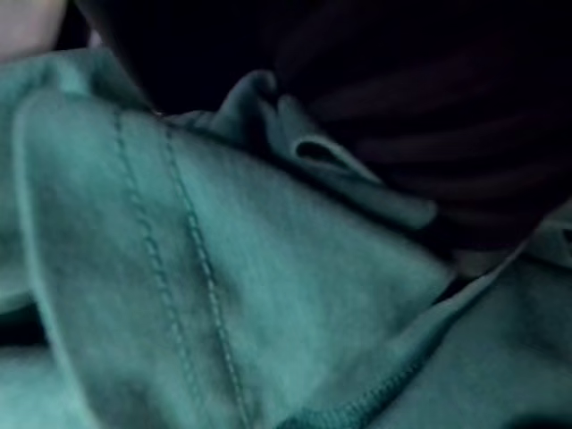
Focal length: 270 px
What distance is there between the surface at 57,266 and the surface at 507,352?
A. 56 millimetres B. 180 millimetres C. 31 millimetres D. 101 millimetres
D.
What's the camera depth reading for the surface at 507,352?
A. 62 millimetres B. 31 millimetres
A.
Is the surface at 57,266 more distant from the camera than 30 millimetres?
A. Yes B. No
A.
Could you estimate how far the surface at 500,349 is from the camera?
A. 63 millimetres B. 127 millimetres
A.
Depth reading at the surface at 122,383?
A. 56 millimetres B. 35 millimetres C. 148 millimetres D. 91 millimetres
A.
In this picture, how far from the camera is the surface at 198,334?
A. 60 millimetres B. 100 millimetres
A.
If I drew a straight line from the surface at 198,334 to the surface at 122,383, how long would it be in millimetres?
17 millimetres
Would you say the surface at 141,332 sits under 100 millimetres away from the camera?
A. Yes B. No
A.
